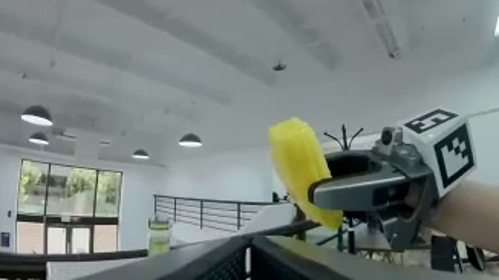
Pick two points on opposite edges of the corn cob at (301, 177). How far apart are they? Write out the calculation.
Actual size ≈ 4.6 cm
Edges: (283, 184), (328, 168)
Size in pixels = √((328 - 283)² + (184 - 168)²) = 48 px
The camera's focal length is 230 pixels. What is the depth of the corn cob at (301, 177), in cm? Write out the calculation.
Depth = focal length × actual size / size in pixels = 230 × 4.6 / 48 = 22.0 cm
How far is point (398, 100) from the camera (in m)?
3.665
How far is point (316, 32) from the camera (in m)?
3.559
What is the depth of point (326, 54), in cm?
410.6
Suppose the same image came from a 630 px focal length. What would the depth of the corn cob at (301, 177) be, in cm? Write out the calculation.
Depth = focal length × actual size / size in pixels = 630 × 4.6 / 48 = 60.4 cm
